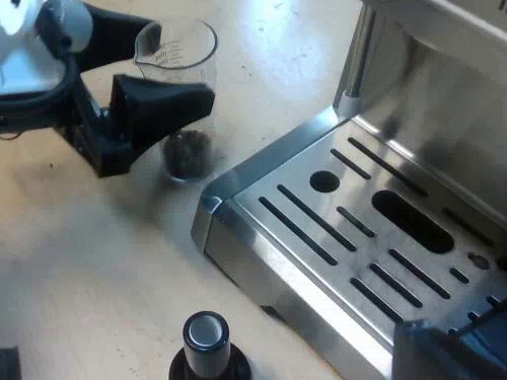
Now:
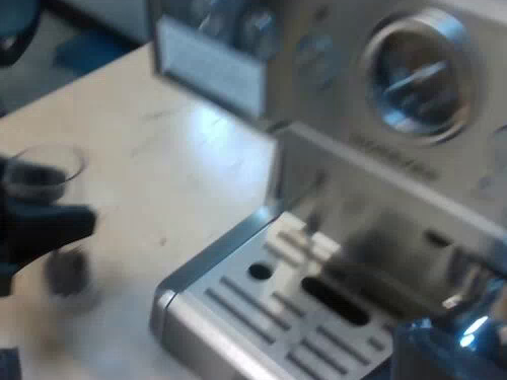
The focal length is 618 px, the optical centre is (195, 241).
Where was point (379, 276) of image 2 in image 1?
[465, 196]
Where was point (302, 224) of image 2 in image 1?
[375, 130]
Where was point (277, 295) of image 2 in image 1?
[342, 210]
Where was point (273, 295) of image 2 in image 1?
[337, 210]
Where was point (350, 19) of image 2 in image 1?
out of view
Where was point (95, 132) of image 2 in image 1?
[140, 9]
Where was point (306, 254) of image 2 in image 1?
[380, 165]
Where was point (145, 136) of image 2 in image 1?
[196, 17]
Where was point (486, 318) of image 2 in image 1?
out of view
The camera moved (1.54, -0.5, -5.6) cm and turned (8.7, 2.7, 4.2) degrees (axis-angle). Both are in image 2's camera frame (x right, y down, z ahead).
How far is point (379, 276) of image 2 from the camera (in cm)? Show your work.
Match in image 1: (465, 196)
Lens distortion: small
Corrected for the turn = (465, 196) rotated by (-8.7, -2.7, -4.2) degrees = (430, 272)
Shift in x = 430 − 379 = 51 px
Pixels from centre = 430 − 195 = 235 px
Depth = (focal length × move right − pixels from centre × move ahead) ÷ shift = (618 × 1.54 − 235 × (-5.6)) ÷ 51 = (951.72 − (-1316)) ÷ 51 = 2267.72 ÷ 51 = 44.5 cm
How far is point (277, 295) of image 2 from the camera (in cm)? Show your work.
Match in image 1: (342, 210)
Lens distortion: small
Corrected for the turn = (342, 210) rotated by (-8.7, -2.7, -4.2) degrees = (313, 294)
Shift in x = 313 − 277 = 36 px
Pixels from centre = 313 − 195 = 118 px
Depth = (focal length × move right − pixels from centre × move ahead) ÷ shift = (618 × 1.54 − 118 × (-5.6)) ÷ 36 = (951.72 − (-660.8)) ÷ 36 = 1612.52 ÷ 36 = 44.8 cm
